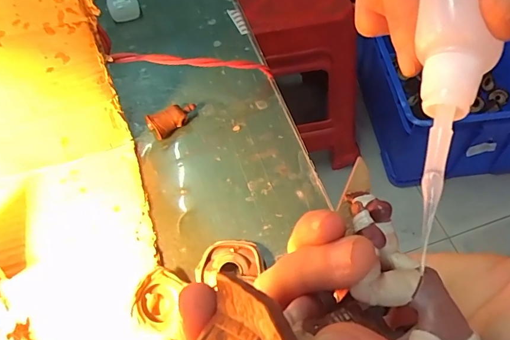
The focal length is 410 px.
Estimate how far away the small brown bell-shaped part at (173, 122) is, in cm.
40.4
